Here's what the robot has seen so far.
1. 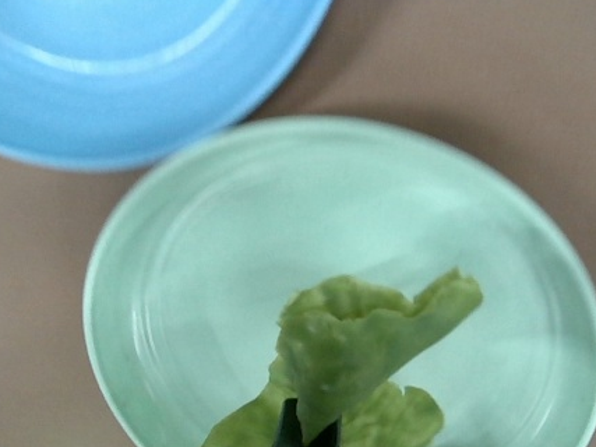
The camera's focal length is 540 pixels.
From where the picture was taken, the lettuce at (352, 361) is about 5.6 in away.
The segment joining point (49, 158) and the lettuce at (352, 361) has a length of 5.2 in.
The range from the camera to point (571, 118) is 6.9 in.
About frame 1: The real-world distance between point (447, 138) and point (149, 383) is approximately 6.7 in.
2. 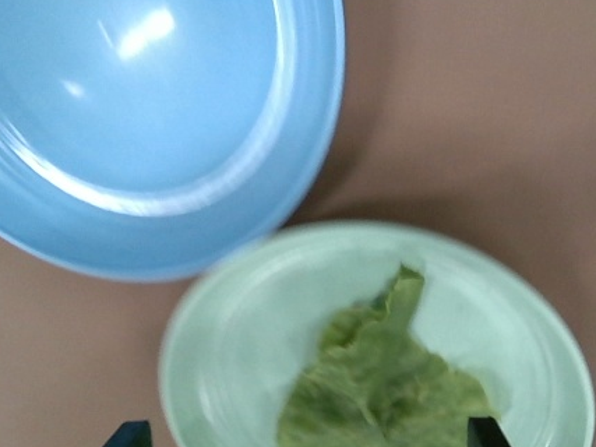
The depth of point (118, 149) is 9.2 in.
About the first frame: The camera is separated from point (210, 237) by 8.6 in.
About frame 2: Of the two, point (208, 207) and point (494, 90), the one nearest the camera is point (494, 90).
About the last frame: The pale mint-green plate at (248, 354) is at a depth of 10.0 in.
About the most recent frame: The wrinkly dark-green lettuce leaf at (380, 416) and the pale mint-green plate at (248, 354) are 2.7 in apart.
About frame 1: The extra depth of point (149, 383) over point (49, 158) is 2.0 in.
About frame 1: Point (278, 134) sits 7.4 in from the camera.
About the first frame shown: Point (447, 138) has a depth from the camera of 7.4 in.
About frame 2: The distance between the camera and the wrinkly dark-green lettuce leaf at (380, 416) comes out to 9.9 in.
